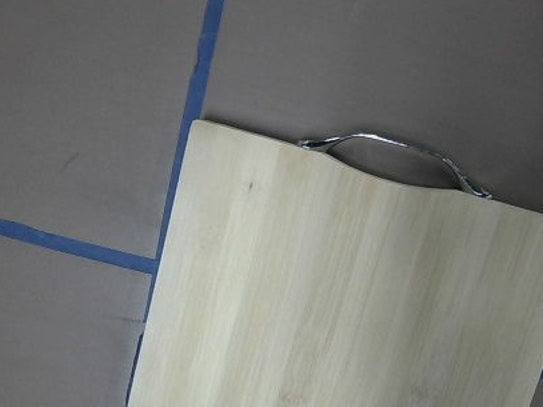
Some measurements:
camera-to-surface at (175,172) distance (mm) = 390
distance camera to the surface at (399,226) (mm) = 360
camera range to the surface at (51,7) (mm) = 391
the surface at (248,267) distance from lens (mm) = 377
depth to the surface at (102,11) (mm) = 387
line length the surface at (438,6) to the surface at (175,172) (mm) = 184
